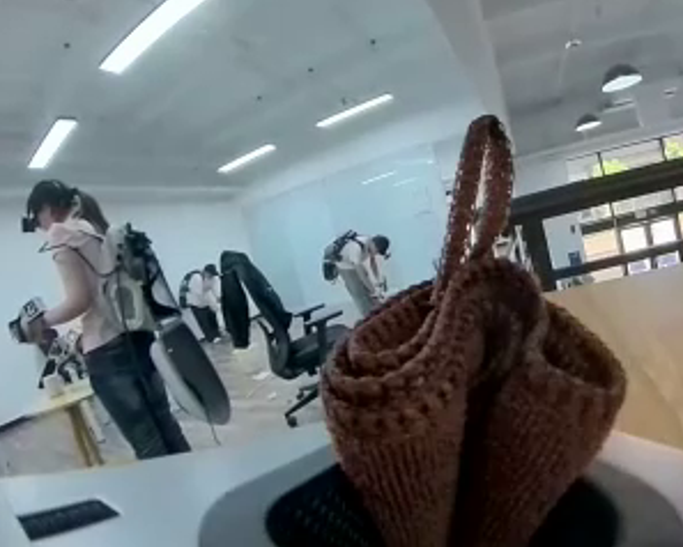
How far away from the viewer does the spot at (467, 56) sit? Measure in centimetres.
215.9 cm
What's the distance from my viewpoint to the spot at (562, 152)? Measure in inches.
241.5 in
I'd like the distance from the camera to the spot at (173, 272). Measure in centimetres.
691.4 cm
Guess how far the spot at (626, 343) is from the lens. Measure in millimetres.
453 mm
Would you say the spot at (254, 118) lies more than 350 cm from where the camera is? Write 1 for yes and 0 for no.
1
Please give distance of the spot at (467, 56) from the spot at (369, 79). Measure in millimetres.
3682 mm
